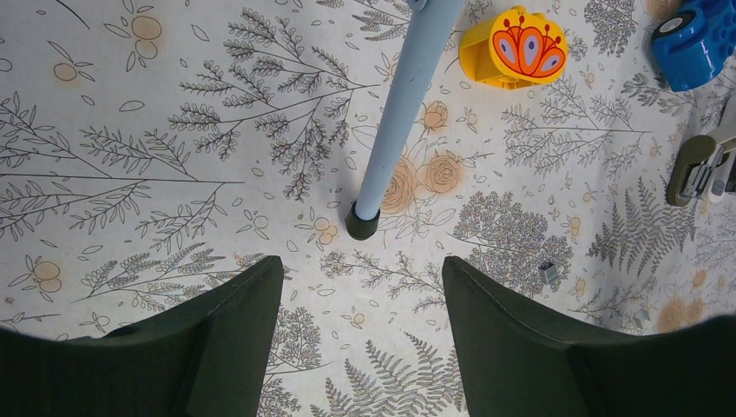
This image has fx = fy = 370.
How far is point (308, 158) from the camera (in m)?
0.224
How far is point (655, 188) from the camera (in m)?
0.349
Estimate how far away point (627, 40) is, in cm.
30.3
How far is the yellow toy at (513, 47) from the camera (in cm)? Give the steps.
Physical span ≈ 6.7 cm
Opposite edges: (459, 57), (564, 39)
Span in pixels = sqrt((564 - 459)^2 + (57 - 39)^2) = 107 px
Depth = focal length * physical span / span in pixels = 370 * 6.7 / 107 = 23.2 cm
